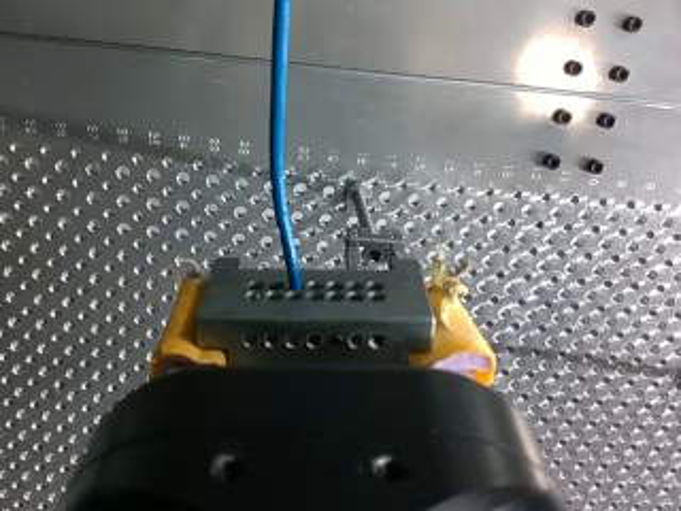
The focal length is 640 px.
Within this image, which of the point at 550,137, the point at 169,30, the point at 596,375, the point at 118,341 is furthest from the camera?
the point at 596,375

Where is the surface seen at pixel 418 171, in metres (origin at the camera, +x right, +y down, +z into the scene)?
(0.053, -0.058, 0.440)

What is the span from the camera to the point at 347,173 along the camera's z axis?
0.437 metres

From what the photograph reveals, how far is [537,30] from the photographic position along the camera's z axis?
411 mm

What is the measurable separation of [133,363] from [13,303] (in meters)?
0.096

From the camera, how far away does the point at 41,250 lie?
0.444 meters

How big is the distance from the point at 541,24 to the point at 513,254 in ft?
0.508

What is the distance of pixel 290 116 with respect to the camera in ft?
1.379

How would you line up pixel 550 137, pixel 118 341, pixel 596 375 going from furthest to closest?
1. pixel 596 375
2. pixel 118 341
3. pixel 550 137

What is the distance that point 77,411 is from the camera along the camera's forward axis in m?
0.493

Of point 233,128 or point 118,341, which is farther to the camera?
point 118,341

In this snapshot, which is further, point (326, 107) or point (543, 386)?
point (543, 386)

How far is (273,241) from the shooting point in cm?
45.1

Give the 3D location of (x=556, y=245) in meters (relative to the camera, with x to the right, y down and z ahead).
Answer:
(0.155, -0.007, 0.466)

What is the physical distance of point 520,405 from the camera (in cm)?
51.5

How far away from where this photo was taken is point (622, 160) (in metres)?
0.446

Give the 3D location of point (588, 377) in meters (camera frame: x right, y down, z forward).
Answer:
(0.194, 0.096, 0.509)

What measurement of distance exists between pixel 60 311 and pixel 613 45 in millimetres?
421

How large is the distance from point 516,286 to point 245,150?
0.722 ft

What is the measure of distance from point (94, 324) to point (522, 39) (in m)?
0.357

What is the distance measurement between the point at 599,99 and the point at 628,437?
0.917 ft

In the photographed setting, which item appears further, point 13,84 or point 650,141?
point 650,141

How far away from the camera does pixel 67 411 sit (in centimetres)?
49.3
